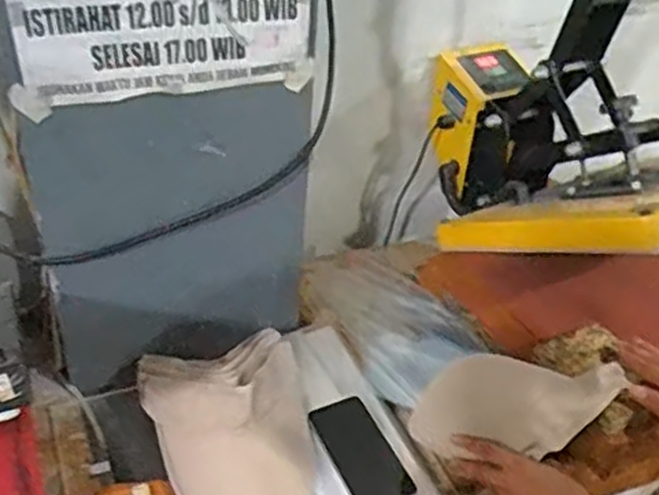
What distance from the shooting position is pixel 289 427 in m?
0.95

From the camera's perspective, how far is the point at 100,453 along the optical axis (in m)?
1.01

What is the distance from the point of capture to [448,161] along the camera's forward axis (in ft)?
4.00

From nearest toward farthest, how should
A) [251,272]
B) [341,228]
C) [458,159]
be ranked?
1. [251,272]
2. [458,159]
3. [341,228]

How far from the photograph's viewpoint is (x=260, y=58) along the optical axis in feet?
2.79

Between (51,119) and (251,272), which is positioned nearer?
(51,119)

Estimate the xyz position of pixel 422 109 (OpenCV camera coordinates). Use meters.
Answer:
(0.148, -0.219, 1.252)

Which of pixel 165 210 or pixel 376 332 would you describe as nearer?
pixel 165 210

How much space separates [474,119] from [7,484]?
30.59 inches

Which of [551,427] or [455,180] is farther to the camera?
[455,180]

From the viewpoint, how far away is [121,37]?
79.8 cm

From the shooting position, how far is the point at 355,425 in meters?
1.03

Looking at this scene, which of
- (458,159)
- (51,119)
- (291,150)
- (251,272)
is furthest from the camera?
(458,159)

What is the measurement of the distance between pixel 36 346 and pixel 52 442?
0.420 ft

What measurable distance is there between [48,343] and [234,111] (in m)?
0.41

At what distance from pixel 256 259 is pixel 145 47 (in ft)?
1.07

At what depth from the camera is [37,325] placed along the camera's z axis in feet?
3.43

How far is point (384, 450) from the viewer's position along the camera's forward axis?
1035 millimetres

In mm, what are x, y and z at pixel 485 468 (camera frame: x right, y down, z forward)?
(183, 258, 915)

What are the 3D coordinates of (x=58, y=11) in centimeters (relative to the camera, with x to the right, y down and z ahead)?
(-25.9, -22.5, 77.0)

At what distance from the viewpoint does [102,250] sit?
0.97 metres

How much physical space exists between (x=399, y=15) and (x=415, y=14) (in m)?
0.03

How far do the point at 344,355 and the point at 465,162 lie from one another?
1.213ft
